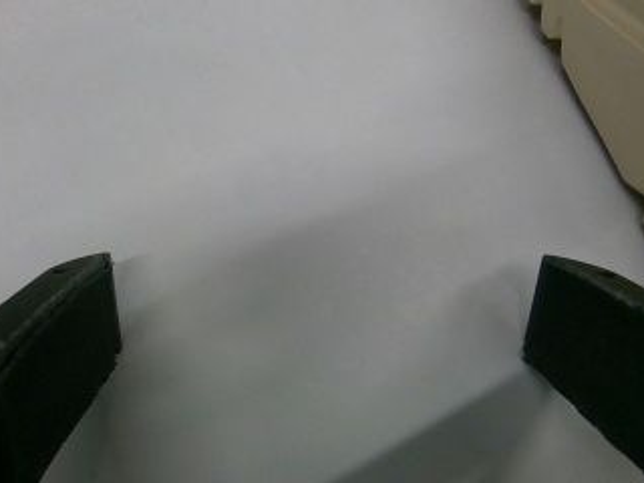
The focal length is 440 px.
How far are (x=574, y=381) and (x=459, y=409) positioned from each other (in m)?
0.021

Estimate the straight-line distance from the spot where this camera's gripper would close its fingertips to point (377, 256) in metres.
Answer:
0.015

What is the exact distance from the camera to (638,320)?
0.235 feet

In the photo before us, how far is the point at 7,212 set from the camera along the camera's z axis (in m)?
0.113

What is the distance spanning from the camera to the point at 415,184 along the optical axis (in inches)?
4.87

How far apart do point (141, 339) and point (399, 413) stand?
59 millimetres

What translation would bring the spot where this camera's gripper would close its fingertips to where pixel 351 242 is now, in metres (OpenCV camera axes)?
(0.008, -0.007, 0.001)

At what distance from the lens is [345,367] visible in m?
0.102

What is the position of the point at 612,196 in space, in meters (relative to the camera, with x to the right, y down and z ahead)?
(0.068, -0.011, 0.109)

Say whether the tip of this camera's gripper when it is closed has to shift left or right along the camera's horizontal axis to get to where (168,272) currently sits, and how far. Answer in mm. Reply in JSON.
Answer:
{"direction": "left", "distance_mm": 38}

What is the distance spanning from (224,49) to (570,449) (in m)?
0.140

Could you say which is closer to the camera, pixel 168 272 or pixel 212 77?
pixel 168 272

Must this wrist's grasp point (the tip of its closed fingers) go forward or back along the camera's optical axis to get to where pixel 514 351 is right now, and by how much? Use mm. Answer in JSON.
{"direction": "back", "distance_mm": 22}

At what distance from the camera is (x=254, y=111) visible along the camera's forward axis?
0.431ft

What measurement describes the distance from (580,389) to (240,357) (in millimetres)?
68

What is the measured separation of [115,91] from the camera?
0.432 feet

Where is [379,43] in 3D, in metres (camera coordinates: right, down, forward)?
(0.018, -0.065, 0.145)

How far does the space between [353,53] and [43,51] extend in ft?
0.339

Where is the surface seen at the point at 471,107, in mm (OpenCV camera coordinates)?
(45, -41, 136)

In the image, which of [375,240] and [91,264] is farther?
[375,240]

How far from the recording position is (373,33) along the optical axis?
147 mm

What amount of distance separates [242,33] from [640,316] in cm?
13.3

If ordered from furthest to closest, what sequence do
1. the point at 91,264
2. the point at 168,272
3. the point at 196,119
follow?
the point at 196,119 → the point at 168,272 → the point at 91,264

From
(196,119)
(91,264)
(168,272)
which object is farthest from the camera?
(196,119)

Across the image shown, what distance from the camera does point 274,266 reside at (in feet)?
0.365

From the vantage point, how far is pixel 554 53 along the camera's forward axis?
14.6cm
